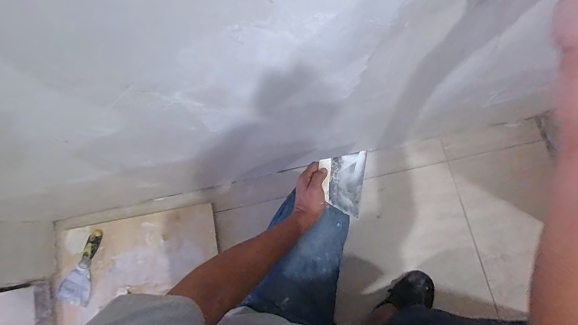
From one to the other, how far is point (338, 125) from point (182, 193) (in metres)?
0.488

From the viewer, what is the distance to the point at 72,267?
823mm

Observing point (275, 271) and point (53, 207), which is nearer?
point (275, 271)

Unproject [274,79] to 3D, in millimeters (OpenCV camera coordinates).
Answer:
(-17, -102, 387)

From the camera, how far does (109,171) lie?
582 millimetres

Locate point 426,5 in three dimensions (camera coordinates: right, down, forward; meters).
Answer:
(0.140, -0.159, 0.320)

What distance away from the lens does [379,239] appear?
2.864 feet

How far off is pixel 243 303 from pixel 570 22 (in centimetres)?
56.7

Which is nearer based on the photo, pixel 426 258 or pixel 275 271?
pixel 275 271

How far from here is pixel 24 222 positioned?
0.711 metres

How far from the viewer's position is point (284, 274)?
60.0 centimetres

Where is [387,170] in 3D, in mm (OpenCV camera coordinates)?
(280, 22, 895)

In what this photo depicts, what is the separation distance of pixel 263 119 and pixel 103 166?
0.299 m

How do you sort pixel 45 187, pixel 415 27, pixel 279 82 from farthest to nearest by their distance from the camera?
pixel 45 187 → pixel 279 82 → pixel 415 27

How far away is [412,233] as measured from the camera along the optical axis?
85.5 cm

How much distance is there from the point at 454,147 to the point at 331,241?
0.483m

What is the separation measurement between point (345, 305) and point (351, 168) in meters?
0.423

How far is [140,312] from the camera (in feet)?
1.190

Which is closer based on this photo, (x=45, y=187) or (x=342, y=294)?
(x=45, y=187)

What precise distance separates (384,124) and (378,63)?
0.934 ft

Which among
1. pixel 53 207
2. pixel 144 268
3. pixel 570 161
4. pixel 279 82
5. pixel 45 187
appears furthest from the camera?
pixel 144 268

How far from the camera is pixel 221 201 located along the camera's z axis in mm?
878

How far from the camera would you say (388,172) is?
0.894 metres
